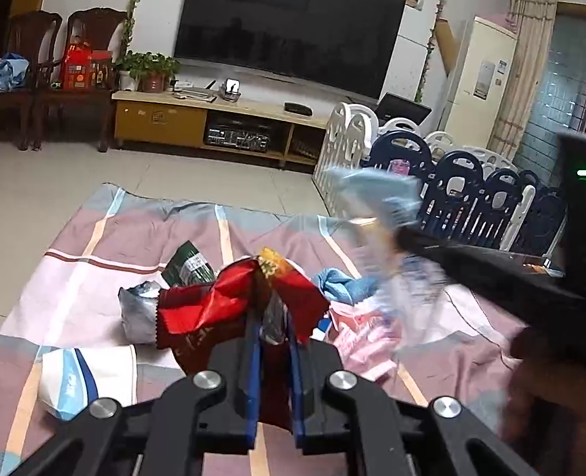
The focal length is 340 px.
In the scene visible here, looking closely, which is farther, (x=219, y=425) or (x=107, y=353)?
(x=107, y=353)

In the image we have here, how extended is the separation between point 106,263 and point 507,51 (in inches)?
119.26

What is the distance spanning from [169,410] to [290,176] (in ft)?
7.53

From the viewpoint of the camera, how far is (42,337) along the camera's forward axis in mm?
261

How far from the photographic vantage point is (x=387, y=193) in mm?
248

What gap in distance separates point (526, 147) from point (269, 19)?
97.18 inches

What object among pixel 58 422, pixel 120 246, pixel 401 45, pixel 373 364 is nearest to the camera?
pixel 58 422

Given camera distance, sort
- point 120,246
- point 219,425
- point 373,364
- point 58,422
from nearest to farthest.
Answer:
1. point 219,425
2. point 58,422
3. point 373,364
4. point 120,246

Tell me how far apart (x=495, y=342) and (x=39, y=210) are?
172.1 cm

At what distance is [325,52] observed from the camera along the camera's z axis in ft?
7.57

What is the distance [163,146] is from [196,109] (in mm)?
432

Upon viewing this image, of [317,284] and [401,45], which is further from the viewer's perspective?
[401,45]

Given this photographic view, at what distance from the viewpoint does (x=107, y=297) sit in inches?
13.53

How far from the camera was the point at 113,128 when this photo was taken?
6.524 feet

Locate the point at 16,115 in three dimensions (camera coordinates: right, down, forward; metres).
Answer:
(-2.144, -0.954, 1.829)

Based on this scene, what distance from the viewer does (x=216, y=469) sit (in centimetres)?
21.8

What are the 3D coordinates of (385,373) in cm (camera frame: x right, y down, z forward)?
(9.9, 14.3, 32.7)

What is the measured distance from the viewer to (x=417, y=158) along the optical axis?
153.2 cm

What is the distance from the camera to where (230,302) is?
110 mm

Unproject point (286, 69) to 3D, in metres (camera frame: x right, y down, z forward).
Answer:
(-0.036, -1.276, 2.334)

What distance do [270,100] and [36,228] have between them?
192.1 cm

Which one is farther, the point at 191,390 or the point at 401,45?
the point at 401,45

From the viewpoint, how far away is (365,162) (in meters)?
1.52
